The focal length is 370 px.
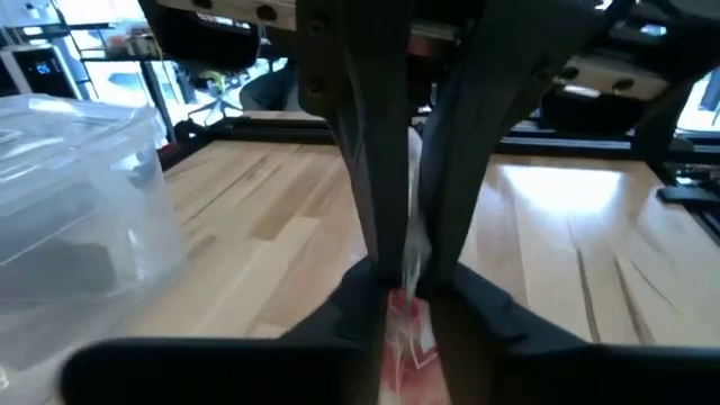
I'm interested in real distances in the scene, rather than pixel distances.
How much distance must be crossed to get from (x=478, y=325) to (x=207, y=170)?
1.945 feet

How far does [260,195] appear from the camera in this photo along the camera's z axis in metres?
0.503

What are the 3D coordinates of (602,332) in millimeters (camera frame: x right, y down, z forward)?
(186, 98, 281)

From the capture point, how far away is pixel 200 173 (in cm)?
57.4

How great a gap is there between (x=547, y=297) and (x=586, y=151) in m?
0.323

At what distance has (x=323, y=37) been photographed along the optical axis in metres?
0.106

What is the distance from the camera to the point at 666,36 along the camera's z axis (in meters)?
0.122

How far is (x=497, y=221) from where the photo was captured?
417 mm

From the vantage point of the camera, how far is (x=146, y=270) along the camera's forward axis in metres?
0.337

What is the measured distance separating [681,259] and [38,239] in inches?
20.84

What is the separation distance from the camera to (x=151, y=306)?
0.333 meters

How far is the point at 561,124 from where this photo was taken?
147 millimetres

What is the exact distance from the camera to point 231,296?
1.110ft

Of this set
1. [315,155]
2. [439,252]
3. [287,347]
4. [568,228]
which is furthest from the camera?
[315,155]

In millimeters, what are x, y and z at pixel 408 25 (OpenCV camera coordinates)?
(12, -46, 93)

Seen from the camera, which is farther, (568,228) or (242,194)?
(242,194)

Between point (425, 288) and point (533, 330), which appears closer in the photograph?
point (533, 330)

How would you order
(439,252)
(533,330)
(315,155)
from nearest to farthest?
(533,330) → (439,252) → (315,155)

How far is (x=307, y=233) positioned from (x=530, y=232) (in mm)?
247

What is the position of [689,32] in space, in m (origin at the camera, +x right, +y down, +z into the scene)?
(0.107, -0.057, 0.118)

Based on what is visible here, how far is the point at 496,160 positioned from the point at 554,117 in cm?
42.5

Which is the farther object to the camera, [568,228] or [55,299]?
[568,228]

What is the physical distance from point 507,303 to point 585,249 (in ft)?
1.160
